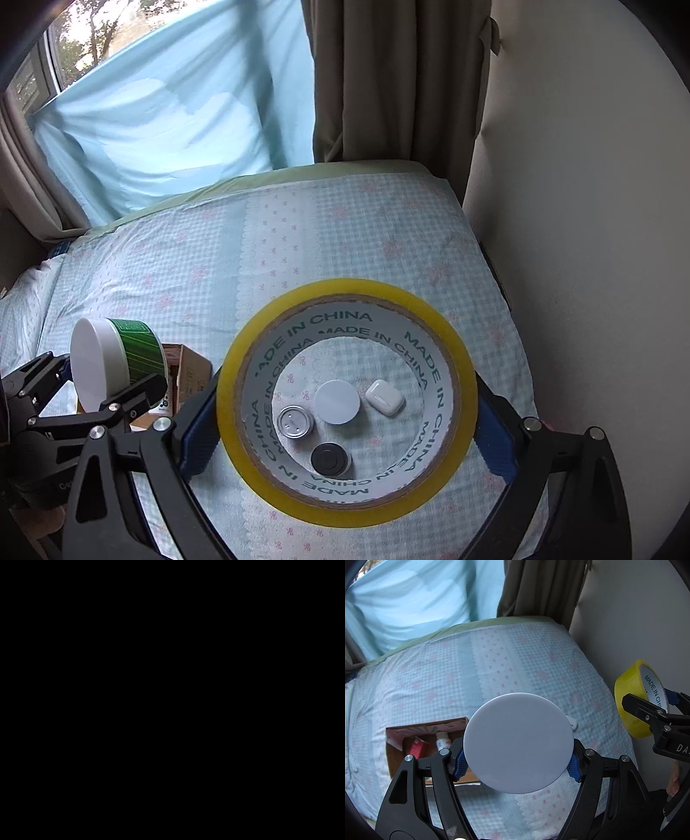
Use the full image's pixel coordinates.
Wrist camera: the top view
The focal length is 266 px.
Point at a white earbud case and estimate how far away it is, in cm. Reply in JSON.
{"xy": [385, 396], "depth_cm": 38.9}
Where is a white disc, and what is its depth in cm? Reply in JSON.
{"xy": [337, 403], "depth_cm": 36.7}
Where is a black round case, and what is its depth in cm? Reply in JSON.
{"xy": [330, 459], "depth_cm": 32.2}
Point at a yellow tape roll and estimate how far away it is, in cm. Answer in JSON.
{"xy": [345, 293], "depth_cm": 10.2}
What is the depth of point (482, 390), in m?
0.087
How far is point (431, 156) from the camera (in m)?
0.751
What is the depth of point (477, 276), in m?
0.499
